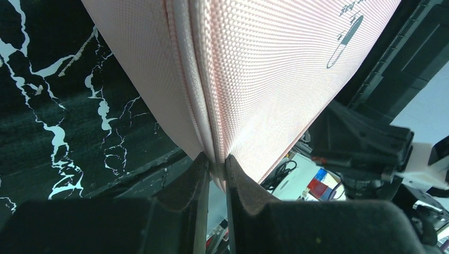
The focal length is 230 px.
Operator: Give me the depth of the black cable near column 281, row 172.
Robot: 100.4 cm
